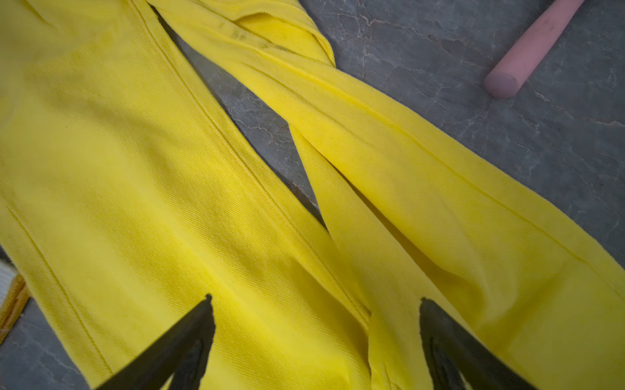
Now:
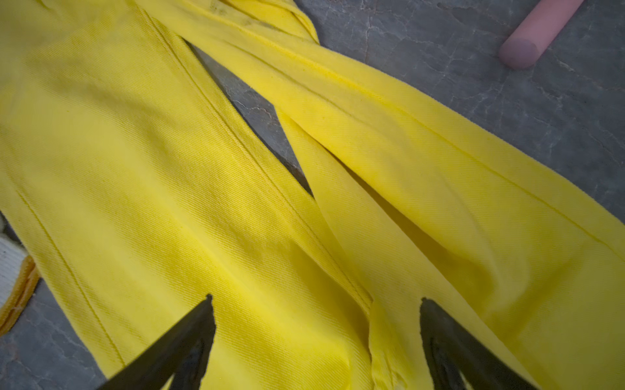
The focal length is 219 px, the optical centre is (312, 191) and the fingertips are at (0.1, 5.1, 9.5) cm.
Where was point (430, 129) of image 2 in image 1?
[429, 151]
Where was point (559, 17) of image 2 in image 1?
[536, 53]
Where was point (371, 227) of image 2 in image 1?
[375, 241]
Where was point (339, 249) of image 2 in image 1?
[339, 265]
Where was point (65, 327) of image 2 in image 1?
[55, 349]
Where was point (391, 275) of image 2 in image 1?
[393, 289]
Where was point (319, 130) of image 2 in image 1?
[327, 149]
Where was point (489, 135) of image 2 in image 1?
[477, 158]
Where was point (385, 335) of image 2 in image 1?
[385, 348]
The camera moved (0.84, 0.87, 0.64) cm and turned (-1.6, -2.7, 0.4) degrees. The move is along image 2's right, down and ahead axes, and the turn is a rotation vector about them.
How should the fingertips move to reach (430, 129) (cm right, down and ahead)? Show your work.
In image 1: (429, 151)
Lens distortion: small, but non-square pixels can throw off triangulation
Depth by eye ≈ 17.5 cm
Right of the camera ≈ 9.5 cm
Down from the camera ≈ -4.7 cm
Offset = (right, down, depth) - fingertips = (9.5, -4.7, 17.5) - (0.1, 5.1, 9.5) = (9.4, -9.8, 8.0) cm
If I closed now, would that point be between the fingertips? no
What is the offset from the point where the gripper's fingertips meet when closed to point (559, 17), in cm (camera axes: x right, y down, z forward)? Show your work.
In image 1: (536, 53)
Lens distortion: small
Corrected for the turn = (536, 53) rotated by (1.6, 2.7, -0.4) degrees = (562, 35)
Shift in y = 35 - 17 = 18 px
Pixels from centre = 35 - 191 = -156 px
Depth = (focal length * move down - pixels from centre * move ahead) / shift = (219 * 0.87 - (-156) * 0.64) / 18 = (190.53 - (-99.84)) / 18 = 290.37 / 18 = 16.1 cm
Right of the camera ≈ 18.3 cm
Down from the camera ≈ -12.0 cm
Offset = (right, down, depth) - fingertips = (18.3, -12.0, 16.1) - (0.1, 5.1, 9.5) = (18.2, -17.1, 6.6) cm
If I closed now, would that point be between the fingertips? no
